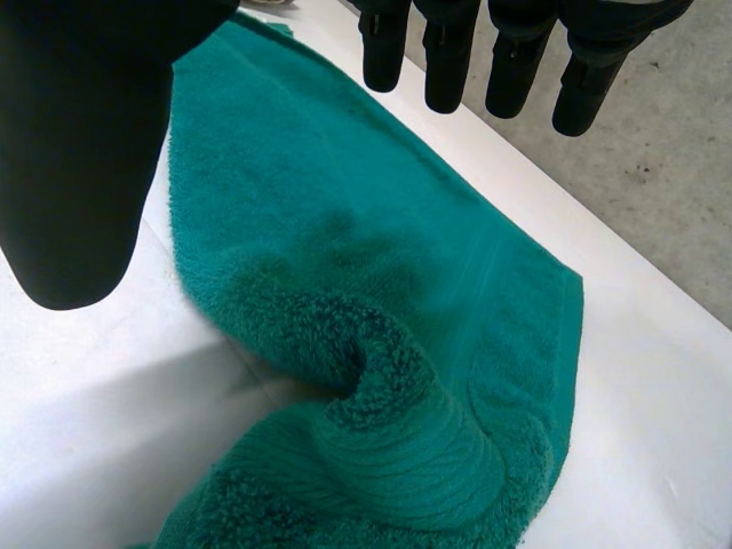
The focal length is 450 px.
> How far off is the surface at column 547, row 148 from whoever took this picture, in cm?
60.6
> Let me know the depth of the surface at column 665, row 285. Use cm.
51.8
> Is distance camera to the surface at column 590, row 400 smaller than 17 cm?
no
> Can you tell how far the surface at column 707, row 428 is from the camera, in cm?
32.0
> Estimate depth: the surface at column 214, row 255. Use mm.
201
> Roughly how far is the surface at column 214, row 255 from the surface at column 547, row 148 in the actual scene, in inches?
21.2
